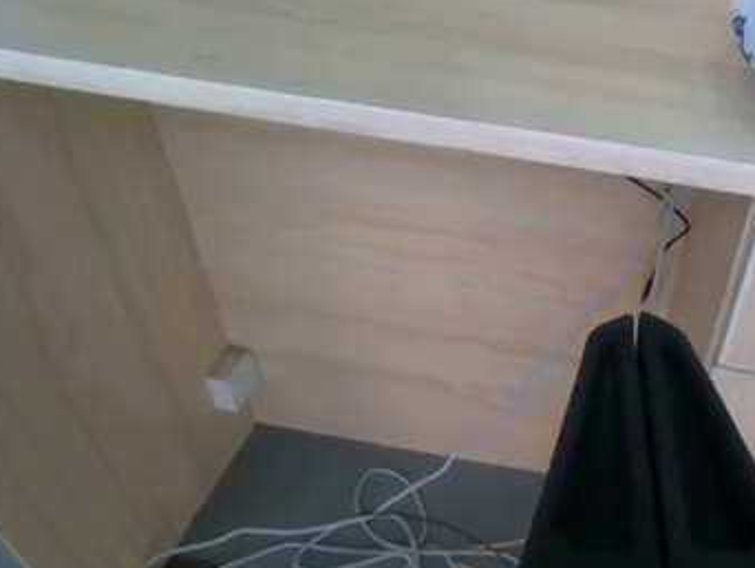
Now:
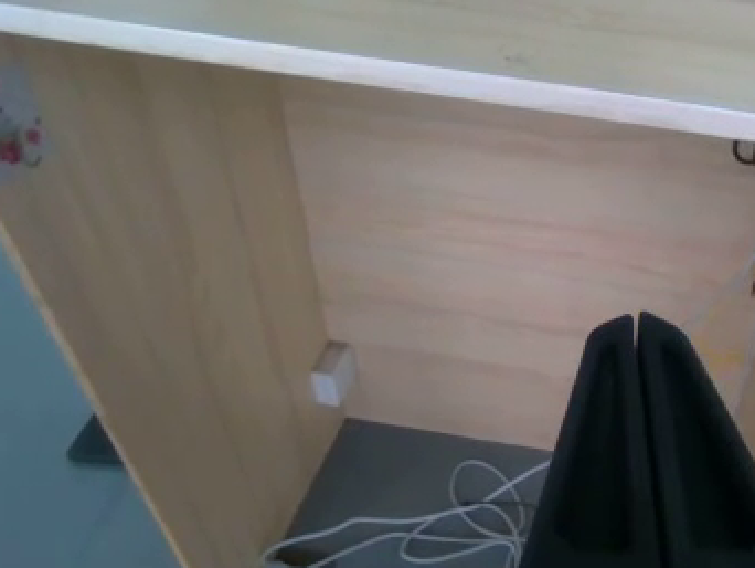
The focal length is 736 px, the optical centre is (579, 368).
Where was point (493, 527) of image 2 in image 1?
[392, 537]
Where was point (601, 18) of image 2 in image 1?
[343, 15]
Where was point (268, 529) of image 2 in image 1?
[154, 538]
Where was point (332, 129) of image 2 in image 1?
[201, 129]
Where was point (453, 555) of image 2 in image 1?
[348, 567]
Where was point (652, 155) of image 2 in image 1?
hidden
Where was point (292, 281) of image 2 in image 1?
[173, 285]
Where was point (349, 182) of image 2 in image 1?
[227, 184]
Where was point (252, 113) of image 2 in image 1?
[105, 113]
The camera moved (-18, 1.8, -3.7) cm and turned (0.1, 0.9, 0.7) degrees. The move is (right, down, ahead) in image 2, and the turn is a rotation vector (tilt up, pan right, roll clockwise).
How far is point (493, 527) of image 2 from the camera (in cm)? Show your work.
Same point in image 1: (392, 537)
Lens distortion: small
With the camera's turn undone = (392, 537) rotated by (-0.1, -0.9, -0.7) degrees = (382, 541)
Shift in x = 382 - 493 = -111 px
Pixels from centre = 382 - 579 = -197 px
Depth = (focal length * move right - pixels from centre * move ahead) / shift = (736 * (-18) - (-197) * (-3.7)) / (-111) = (-13248 - 728.9) / (-111) = -13976.9 / (-111) = 125.9 cm
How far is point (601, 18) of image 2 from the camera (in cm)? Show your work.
Same point in image 1: (343, 15)
Lens distortion: small
With the camera's turn undone = (343, 15) rotated by (-0.1, -0.9, -0.7) degrees = (326, 18)
Shift in x = 326 - 601 = -275 px
Pixels from centre = 326 - 579 = -253 px
Depth = (focal length * move right - pixels from centre * move ahead) / shift = (736 * (-18) - (-253) * (-3.7)) / (-275) = (-13248 - 936.1) / (-275) = -14184.1 / (-275) = 51.6 cm
